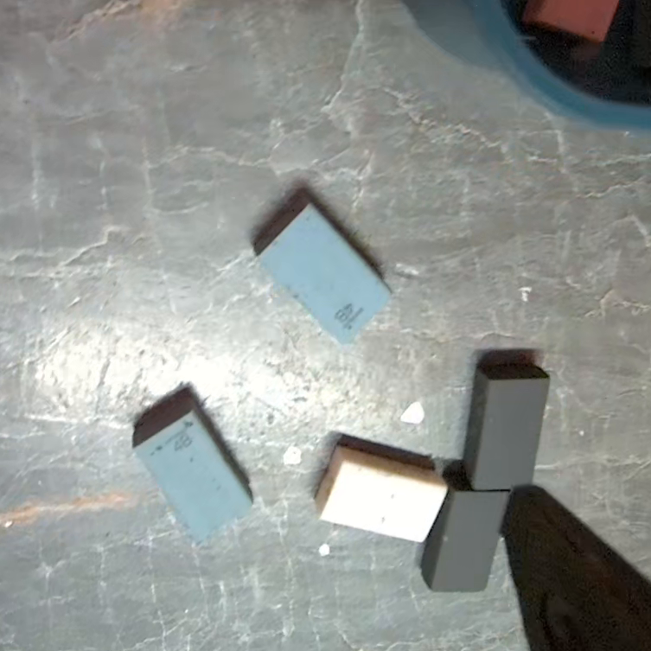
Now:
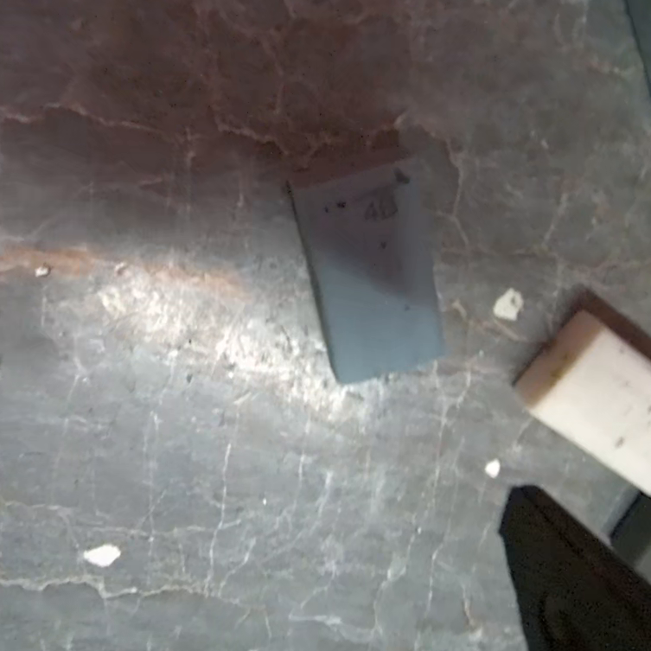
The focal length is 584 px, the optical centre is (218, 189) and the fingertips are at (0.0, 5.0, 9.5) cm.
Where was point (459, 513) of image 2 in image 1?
[314, 582]
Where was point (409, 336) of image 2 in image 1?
[228, 501]
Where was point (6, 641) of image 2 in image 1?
out of view
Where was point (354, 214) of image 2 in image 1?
[169, 450]
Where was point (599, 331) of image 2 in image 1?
[343, 461]
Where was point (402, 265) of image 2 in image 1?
[207, 466]
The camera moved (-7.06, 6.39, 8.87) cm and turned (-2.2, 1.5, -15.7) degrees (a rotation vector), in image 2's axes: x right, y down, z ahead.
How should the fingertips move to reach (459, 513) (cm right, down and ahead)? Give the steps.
Match in image 1: (314, 582)
Lens distortion: small
Without the rotation = (314, 582) rotated by (2.2, -1.5, 15.7) degrees = (193, 559)
Shift in x = 193 - 459 = -266 px
Pixels from centre = 193 - 218 = -25 px
Depth = (focal length × move right - pixels from centre × move ahead) / shift = (584 × (-7.06) - (-25) × 8.87) / (-266) = (-4123.04 - (-221.75)) / (-266) = -3901.29 / (-266) = 14.7 cm
Right of the camera ≈ 6.1 cm
Down from the camera ≈ 7.6 cm
From the fingertips = (right, down, depth) - fingertips = (6.1, 7.6, 14.7) - (0.0, 5.0, 9.5) = (6.1, 2.6, 5.2) cm
Is that point where the fingertips would close? no
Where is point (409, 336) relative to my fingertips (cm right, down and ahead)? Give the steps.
Match in image 1: (228, 501)
Lens distortion: small
Without the rotation = (228, 501) rotated by (2.2, -1.5, 15.7) degrees = (133, 463)
Shift in x = 133 - 409 = -276 px
Pixels from centre = 133 - 218 = -85 px
Depth = (focal length × move right - pixels from centre × move ahead) / shift = (584 × (-7.06) - (-85) × 8.87) / (-276) = (-4123.04 - (-753.95)) / (-276) = -3369.09 / (-276) = 12.2 cm
Right of the camera ≈ 4.0 cm
Down from the camera ≈ 2.9 cm
From the fingertips = (right, down, depth) - fingertips = (4.0, 2.9, 12.2) - (0.0, 5.0, 9.5) = (4.0, -2.1, 2.7) cm
Is that point where the fingertips would close? no
